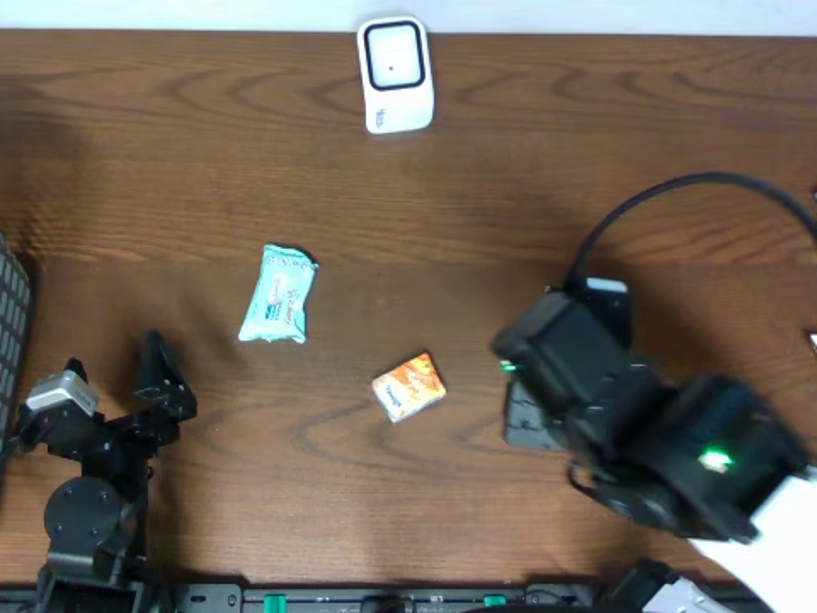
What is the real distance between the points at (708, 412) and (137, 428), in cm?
46.0
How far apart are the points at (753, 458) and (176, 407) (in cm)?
47.0
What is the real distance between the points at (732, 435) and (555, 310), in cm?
11.6
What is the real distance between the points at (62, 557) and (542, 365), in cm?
37.2
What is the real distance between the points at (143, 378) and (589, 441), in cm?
39.1
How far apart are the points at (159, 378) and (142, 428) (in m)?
0.045
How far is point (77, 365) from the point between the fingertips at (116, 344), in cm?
4.8
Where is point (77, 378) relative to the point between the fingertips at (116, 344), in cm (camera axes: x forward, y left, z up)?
0.9, 4.1, -3.4
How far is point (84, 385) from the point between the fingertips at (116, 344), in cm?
5.6
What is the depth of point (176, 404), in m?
0.690
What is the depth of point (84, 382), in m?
0.763
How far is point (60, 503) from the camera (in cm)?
58.6
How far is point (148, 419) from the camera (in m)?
0.677
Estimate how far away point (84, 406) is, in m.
0.756
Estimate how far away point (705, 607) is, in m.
0.636
